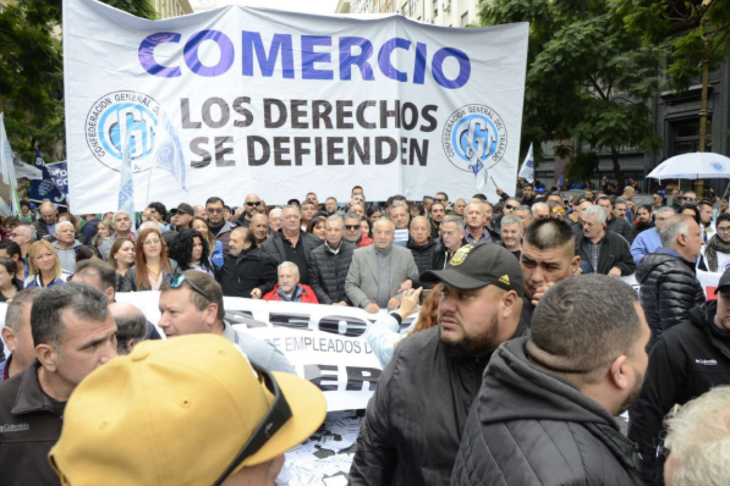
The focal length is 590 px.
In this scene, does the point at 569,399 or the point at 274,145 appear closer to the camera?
the point at 569,399

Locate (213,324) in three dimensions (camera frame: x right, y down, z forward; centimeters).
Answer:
(-78, 42, 301)

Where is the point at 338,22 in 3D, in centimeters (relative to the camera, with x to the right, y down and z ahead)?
(-41, -343, 909)

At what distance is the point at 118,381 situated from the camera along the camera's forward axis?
45.3 inches

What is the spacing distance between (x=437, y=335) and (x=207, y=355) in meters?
1.09

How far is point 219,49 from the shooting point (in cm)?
858

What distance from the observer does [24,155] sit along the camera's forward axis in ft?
74.8

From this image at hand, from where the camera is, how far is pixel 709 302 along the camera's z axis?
2840 mm

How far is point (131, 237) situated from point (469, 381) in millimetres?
5840

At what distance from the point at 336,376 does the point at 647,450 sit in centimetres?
252

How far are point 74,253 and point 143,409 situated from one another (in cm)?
693

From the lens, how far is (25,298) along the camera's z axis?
2.88 meters

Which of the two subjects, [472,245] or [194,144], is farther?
[194,144]

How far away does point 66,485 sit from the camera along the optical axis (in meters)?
1.22

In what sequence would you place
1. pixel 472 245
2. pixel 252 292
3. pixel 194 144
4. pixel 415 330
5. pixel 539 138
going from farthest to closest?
pixel 539 138 > pixel 194 144 > pixel 252 292 > pixel 415 330 > pixel 472 245

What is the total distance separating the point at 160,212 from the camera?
8.32 m

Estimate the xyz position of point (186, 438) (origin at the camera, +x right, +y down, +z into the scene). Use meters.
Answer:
(-0.33, 0.36, 1.07)

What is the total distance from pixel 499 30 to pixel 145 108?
588 cm

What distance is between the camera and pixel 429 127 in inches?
379

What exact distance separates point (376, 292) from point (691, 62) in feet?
34.7

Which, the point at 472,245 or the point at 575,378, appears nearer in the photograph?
the point at 575,378

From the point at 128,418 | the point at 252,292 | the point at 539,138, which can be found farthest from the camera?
the point at 539,138

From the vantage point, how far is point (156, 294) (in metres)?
5.05
